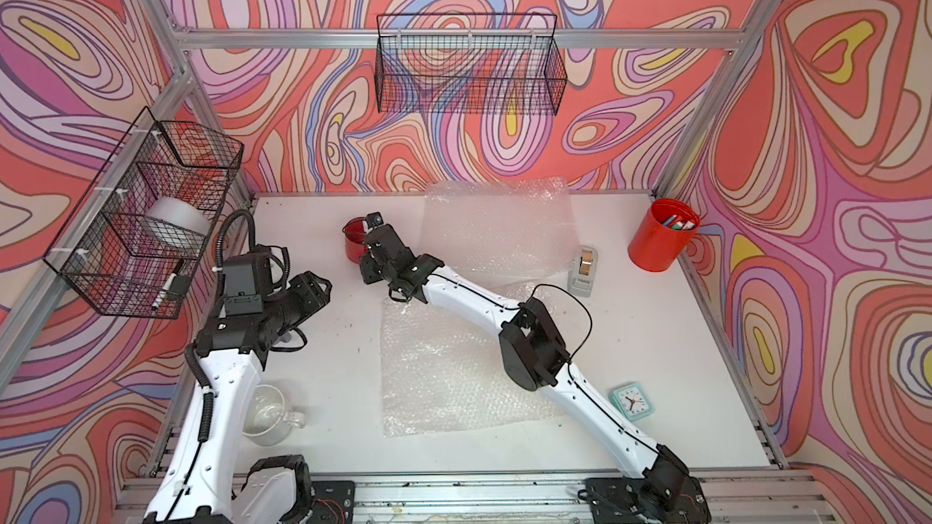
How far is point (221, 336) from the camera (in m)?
0.536
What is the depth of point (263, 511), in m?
0.537
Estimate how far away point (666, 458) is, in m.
0.665
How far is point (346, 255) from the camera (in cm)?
106.7
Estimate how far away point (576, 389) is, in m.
0.676
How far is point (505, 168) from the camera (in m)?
1.211
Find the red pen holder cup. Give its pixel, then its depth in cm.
(659, 242), 98.8 cm
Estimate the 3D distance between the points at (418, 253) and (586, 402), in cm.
55.0
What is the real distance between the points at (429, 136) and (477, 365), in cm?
58.5
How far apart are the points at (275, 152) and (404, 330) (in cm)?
59.0
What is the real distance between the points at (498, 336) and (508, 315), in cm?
4.0
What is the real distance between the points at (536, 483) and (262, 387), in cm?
52.5
